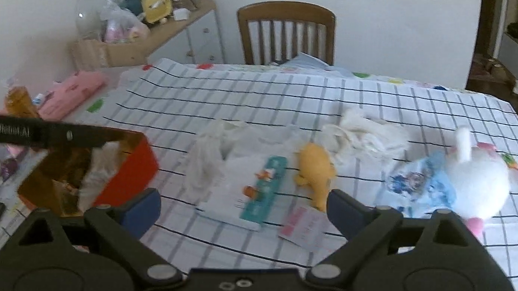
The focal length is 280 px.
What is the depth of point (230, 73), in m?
0.652
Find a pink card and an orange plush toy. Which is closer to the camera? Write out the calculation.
Pink card: at (303, 229), depth ~ 29.6 cm
Orange plush toy: at (316, 171), depth ~ 34.6 cm
Compare the depths: 29.6 < 34.6
Closer: pink card
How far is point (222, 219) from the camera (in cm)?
32.5
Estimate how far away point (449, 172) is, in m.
0.268
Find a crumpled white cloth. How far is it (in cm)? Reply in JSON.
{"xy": [367, 134], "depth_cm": 35.6}
